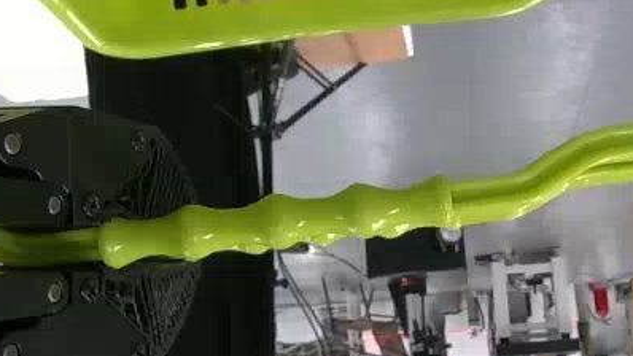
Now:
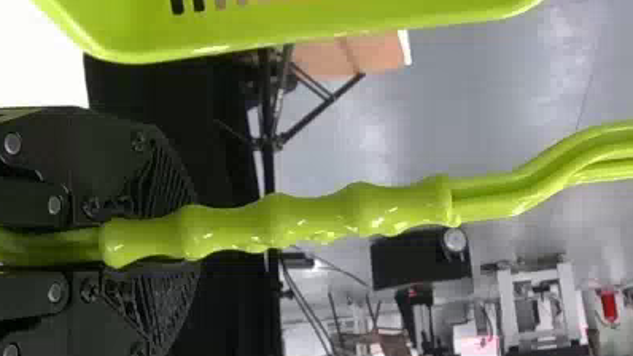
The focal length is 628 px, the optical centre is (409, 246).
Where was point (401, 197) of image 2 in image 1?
moved
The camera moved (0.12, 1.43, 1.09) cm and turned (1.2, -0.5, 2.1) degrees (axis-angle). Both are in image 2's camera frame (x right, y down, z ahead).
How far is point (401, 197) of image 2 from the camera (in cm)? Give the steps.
In image 1: it moved, so can't triangulate
Depth by eye ≈ 17.5 cm
